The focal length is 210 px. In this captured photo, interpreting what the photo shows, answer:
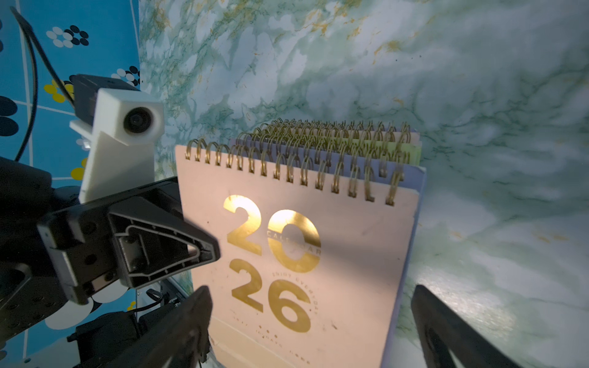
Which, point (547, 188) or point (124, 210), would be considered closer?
point (547, 188)

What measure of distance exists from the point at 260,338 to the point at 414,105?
20.5cm

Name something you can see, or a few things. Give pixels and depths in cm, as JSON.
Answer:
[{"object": "peach-pink spiral-bound cardboard calendar", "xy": [359, 255], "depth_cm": 10.3}]

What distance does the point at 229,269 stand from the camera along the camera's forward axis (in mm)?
151

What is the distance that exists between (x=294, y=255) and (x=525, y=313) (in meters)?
0.15

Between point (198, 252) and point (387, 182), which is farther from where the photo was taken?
point (198, 252)

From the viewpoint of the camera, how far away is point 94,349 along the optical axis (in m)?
0.30

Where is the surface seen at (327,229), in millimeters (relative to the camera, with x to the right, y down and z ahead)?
(11, 24, 108)

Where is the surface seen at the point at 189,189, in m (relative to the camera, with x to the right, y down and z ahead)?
(-0.082, 0.006, 0.144)

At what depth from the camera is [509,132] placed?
0.421ft

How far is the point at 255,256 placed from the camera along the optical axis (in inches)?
5.39

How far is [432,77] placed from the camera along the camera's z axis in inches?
5.95

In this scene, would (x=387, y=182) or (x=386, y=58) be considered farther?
(x=386, y=58)

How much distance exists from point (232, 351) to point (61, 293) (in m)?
0.14

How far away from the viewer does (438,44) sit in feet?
0.49

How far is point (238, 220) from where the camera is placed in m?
0.13

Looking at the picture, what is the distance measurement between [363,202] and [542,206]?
11.5 cm

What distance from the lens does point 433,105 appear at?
0.15 metres
